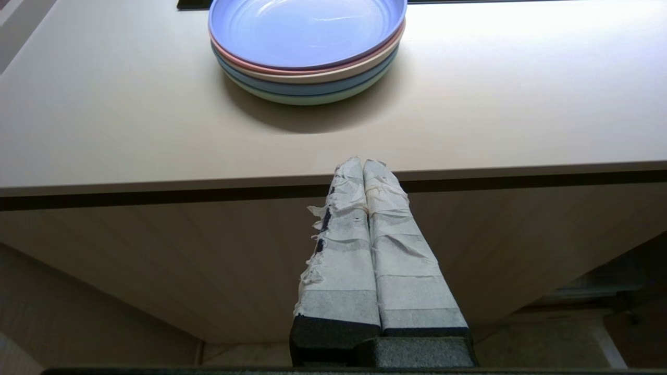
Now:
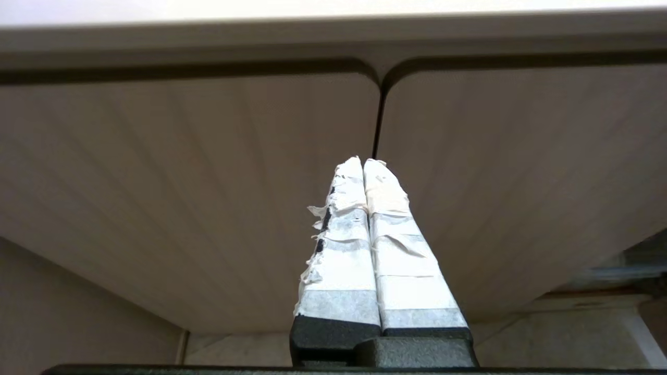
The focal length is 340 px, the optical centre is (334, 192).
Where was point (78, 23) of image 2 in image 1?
[172, 178]
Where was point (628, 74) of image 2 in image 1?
[531, 192]
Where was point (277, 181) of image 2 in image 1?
[290, 246]
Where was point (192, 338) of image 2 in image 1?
[207, 347]
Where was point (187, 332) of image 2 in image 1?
[203, 342]
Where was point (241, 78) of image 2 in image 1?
[271, 199]
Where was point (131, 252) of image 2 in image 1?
[170, 287]
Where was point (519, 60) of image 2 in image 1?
[457, 186]
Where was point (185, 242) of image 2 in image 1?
[215, 281]
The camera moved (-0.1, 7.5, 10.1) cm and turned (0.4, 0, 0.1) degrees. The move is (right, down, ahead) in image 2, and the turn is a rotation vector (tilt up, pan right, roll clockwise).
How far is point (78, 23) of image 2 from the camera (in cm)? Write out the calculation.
Same point in image 1: (172, 178)
Lens distortion: small
Corrected for the turn = (172, 178) rotated by (-0.4, 0, -0.1) degrees = (172, 181)
Parallax in y = 181 − 23 = 158 px
Pixels from centre = 181 − 192 = -11 px
Depth = (focal length × move down − pixels from centre × move ahead) ÷ parallax = (340 × 7.5 − (-11) × 10.1) ÷ 158 = (2550 − (-111.1)) ÷ 158 = 2661.1 ÷ 158 = 16.8 cm
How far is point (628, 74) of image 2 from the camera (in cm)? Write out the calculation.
Same point in image 1: (531, 192)
Lens distortion: small
Corrected for the turn = (531, 192) rotated by (-0.4, 0, -0.1) degrees = (531, 194)
Parallax in y = 194 − 74 = 120 px
Pixels from centre = 194 − 192 = 2 px
Depth = (focal length × move down − pixels from centre × move ahead) ÷ parallax = (340 × 7.5 − 2 × 10.1) ÷ 120 = (2550 − 20.2) ÷ 120 = 2529.8 ÷ 120 = 21.1 cm
